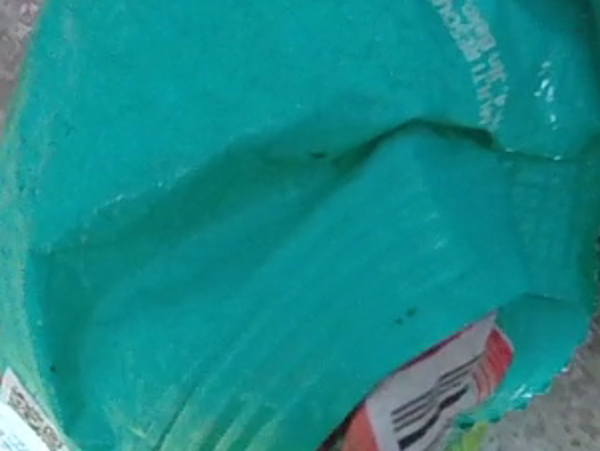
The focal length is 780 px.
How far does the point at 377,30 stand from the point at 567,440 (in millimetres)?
74

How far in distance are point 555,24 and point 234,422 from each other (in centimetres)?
4.5

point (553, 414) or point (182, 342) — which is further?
point (553, 414)

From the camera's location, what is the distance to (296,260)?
7.0 cm

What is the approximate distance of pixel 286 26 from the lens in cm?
7.2

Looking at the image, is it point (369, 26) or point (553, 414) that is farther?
point (553, 414)

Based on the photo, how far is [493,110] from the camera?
0.068m

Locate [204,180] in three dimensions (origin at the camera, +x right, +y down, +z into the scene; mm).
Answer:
(-9, -4, 74)

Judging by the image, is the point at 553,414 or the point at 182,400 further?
the point at 553,414

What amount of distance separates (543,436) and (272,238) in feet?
0.216

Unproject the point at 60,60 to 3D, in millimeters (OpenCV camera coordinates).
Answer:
(-26, -18, 86)

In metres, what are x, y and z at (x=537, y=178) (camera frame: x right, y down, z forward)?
(0.021, -0.004, 0.072)

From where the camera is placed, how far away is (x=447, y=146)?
68 millimetres

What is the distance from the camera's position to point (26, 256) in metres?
0.084

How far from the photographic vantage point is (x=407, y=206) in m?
0.066

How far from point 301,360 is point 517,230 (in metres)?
0.022

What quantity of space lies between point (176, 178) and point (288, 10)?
0.018m

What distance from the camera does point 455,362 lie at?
0.067 meters

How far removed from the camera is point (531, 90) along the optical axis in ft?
0.227

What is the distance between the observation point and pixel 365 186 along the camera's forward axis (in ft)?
0.223

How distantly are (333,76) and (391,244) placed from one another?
0.051ft
